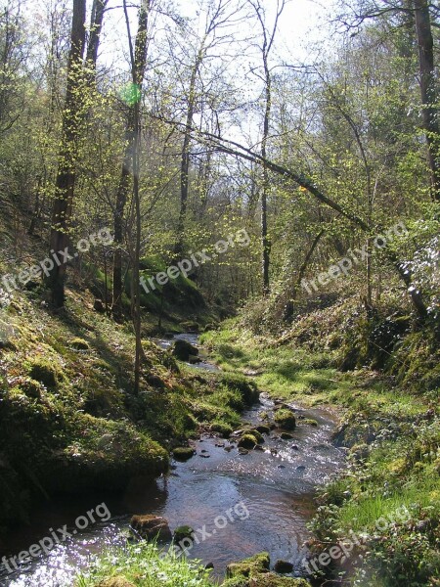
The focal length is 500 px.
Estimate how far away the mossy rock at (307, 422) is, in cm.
989.1
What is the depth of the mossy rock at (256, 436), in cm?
895.3
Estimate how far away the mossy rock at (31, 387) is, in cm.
643.4
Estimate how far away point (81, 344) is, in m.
9.59
